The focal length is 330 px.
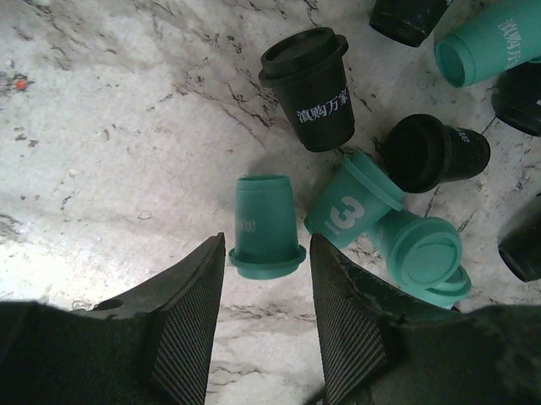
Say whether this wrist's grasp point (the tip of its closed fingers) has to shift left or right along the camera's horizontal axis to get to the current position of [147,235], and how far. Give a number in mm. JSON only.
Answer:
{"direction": "left", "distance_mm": 56}

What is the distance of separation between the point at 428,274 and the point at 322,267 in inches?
2.75

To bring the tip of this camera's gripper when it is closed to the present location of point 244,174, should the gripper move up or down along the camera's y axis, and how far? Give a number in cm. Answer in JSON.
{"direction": "up", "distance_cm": 3.3}

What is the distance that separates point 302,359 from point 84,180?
0.16m

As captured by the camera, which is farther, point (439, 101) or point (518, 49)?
point (439, 101)

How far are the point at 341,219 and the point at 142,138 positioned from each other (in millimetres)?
96

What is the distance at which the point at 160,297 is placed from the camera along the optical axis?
3.13 inches

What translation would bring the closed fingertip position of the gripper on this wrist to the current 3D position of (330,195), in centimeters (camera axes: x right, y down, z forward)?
(3.2, -2.2, 0.5)

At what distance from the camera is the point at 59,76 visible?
133mm

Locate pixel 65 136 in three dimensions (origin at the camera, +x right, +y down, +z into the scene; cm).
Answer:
(-8.8, -2.9, 14.0)

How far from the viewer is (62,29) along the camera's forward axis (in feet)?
0.42

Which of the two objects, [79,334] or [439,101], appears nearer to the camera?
[79,334]

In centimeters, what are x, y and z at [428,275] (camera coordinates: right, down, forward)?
(7.3, 3.3, 15.4)

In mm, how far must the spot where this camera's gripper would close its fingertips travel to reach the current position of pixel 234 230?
27

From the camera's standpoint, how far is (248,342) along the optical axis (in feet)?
0.65

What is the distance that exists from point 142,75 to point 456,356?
0.14 meters

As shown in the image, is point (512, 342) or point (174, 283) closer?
point (512, 342)

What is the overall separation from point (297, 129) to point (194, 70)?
0.167ft

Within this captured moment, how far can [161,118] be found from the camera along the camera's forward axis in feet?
0.48

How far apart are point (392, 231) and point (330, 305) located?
0.07 meters

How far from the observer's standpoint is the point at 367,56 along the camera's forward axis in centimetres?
15.4

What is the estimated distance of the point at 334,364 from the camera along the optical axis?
0.305 feet

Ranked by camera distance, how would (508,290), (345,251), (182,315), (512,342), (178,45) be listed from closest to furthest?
1. (512,342)
2. (182,315)
3. (178,45)
4. (345,251)
5. (508,290)

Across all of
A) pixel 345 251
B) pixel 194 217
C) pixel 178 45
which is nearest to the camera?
pixel 178 45

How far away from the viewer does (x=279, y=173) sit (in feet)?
0.54

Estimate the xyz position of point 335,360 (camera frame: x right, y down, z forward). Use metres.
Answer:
(0.017, 0.043, 0.092)

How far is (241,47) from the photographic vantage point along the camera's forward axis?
142 millimetres
